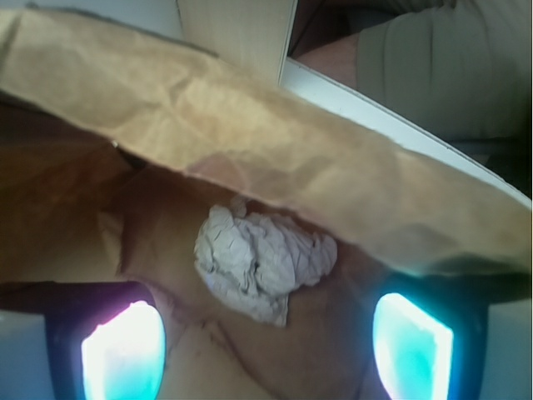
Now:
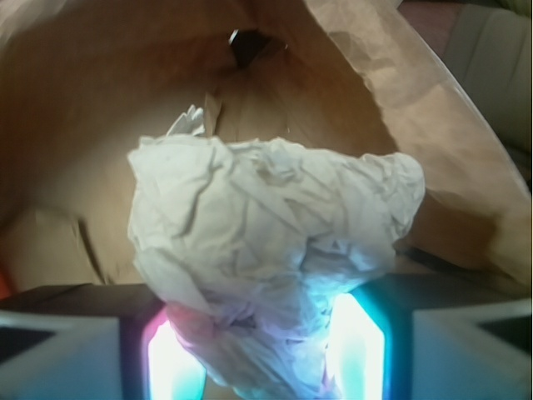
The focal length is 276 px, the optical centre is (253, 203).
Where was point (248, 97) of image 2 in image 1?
[155, 201]
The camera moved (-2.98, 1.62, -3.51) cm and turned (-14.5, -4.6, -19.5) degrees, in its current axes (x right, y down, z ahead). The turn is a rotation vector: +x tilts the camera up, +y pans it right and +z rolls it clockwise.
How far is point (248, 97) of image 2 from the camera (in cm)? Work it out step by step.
Match in image 1: (155, 201)
Lens distortion: small
Corrected for the turn = (155, 201) rotated by (14.5, 4.6, 19.5) degrees = (193, 101)
Shift in x = 193 − 248 = -55 px
Pixels from centre = 193 − 253 = -60 px
Depth = (focal length × move right − pixels from centre × move ahead) ÷ shift = (276 × (-2.98) − (-60) × (-3.51)) ÷ (-55) = (-822.48 − 210.6) ÷ (-55) = -1033.08 ÷ (-55) = 18.8 cm
